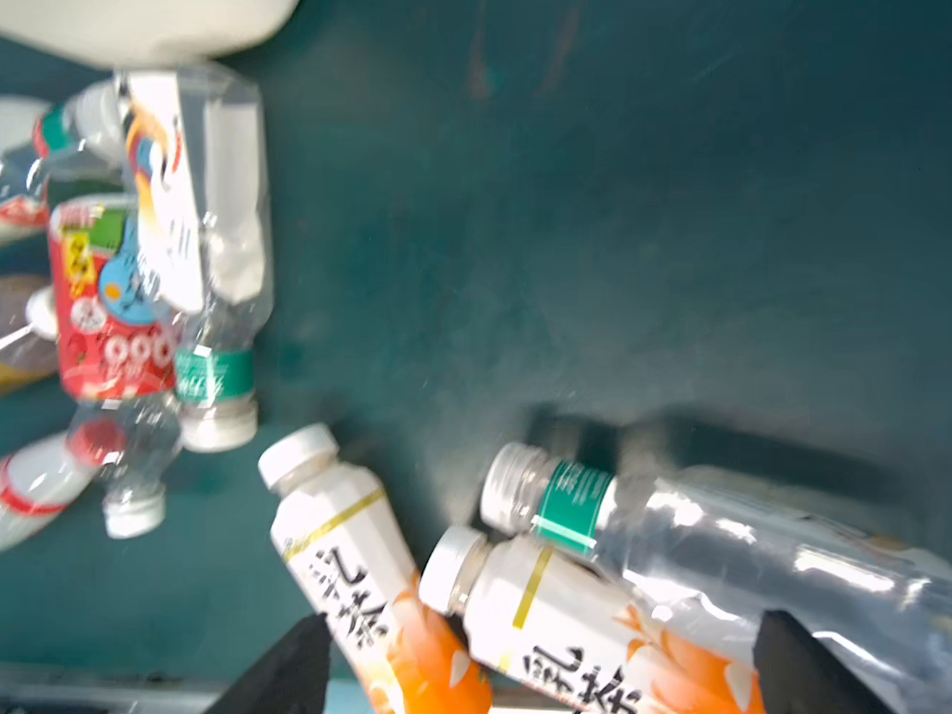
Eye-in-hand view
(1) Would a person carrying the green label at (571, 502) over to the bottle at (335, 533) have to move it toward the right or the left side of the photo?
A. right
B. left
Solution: B
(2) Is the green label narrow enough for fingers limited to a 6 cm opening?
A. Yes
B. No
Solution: A
